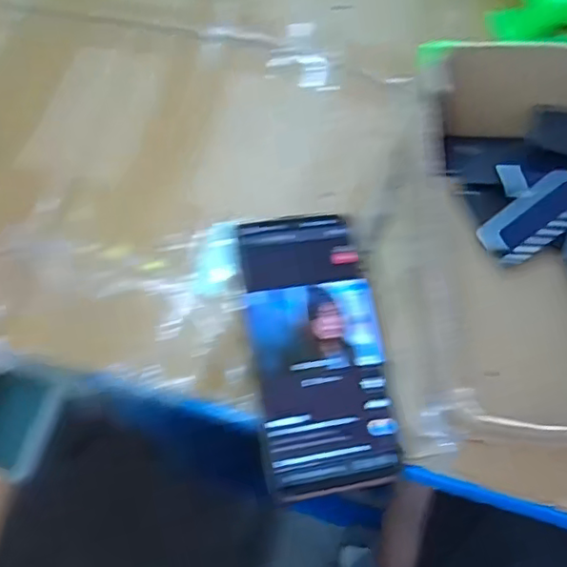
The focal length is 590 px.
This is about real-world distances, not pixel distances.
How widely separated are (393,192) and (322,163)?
0.052 meters

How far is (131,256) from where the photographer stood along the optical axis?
36.8cm

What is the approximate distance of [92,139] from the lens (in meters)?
0.415

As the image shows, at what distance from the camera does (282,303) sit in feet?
1.132

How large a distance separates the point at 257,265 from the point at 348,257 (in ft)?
0.180

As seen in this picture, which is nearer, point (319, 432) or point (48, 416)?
point (319, 432)

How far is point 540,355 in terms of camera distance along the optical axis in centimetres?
35.8

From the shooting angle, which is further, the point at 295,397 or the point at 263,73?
the point at 263,73

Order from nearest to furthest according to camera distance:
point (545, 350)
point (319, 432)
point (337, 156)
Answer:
point (319, 432) → point (545, 350) → point (337, 156)

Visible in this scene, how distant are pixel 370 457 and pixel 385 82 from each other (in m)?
0.258

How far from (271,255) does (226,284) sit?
0.032m

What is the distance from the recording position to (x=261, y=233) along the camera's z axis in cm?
36.2

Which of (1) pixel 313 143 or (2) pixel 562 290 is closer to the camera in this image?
(2) pixel 562 290

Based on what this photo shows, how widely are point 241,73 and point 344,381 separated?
0.228 meters

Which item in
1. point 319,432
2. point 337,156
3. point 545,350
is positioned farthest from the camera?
point 337,156

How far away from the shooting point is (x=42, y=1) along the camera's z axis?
47.4cm

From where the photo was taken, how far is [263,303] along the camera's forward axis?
1.135 ft

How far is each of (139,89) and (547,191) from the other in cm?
28.4

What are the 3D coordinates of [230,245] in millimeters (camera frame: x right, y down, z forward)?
(-31, -22, 361)

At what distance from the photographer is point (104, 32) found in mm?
470

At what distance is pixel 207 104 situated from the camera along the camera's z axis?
41.7cm

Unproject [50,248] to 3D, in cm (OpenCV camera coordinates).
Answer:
(-14.4, -2.0, 37.8)

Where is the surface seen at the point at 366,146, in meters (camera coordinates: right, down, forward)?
(0.056, -0.090, 0.404)
